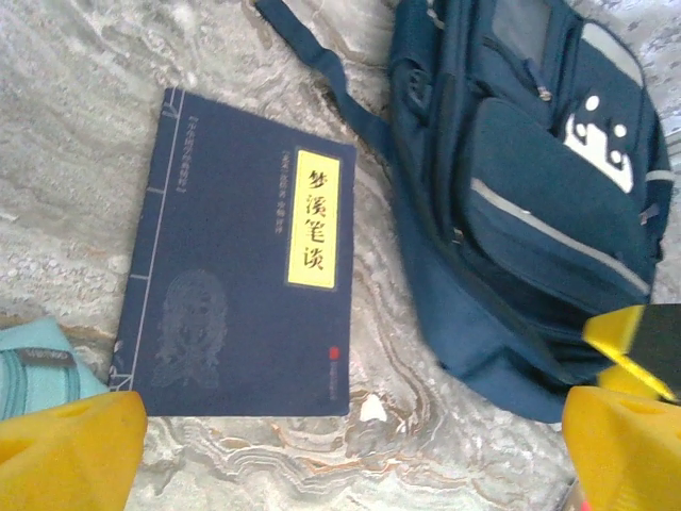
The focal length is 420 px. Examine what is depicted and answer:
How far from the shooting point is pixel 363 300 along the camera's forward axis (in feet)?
0.97

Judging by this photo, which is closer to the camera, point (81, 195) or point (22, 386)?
point (22, 386)

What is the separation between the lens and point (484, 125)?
0.33 meters

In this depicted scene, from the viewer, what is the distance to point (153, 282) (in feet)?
0.71

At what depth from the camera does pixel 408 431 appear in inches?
11.42

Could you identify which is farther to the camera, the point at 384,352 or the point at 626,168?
the point at 626,168

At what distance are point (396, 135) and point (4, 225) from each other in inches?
9.72

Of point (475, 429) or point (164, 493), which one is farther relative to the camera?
point (475, 429)

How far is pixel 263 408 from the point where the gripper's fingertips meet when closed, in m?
0.15

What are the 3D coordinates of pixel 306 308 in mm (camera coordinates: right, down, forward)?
(-24, 32, 255)

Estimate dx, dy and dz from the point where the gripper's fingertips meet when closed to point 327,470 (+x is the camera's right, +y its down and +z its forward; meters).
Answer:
(-0.013, 0.095, 0.160)

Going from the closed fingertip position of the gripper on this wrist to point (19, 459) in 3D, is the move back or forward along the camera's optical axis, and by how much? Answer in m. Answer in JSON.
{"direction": "back", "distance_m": 0.030}

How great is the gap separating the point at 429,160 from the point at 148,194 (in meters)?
0.20

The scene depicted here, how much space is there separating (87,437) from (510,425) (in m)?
0.34

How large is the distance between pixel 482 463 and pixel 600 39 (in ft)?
1.51

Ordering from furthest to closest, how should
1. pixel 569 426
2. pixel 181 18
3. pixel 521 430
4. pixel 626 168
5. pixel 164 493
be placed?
pixel 626 168 → pixel 521 430 → pixel 181 18 → pixel 164 493 → pixel 569 426

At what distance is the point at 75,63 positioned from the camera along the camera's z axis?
229mm

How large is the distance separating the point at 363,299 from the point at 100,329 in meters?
0.16

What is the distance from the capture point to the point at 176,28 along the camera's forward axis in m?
0.27

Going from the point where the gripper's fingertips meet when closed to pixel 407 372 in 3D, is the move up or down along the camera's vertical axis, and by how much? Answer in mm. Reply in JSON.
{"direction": "down", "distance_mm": 49}

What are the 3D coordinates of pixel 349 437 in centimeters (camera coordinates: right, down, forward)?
(0.2, 11.5, 26.6)

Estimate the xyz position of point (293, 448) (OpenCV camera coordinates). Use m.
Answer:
(-0.031, 0.113, 0.245)

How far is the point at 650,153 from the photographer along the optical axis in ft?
1.63

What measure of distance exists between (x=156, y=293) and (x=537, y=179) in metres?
0.30

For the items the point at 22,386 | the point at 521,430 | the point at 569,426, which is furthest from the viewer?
the point at 521,430

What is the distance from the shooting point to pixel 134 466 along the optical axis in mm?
90

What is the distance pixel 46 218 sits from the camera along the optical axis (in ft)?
0.67
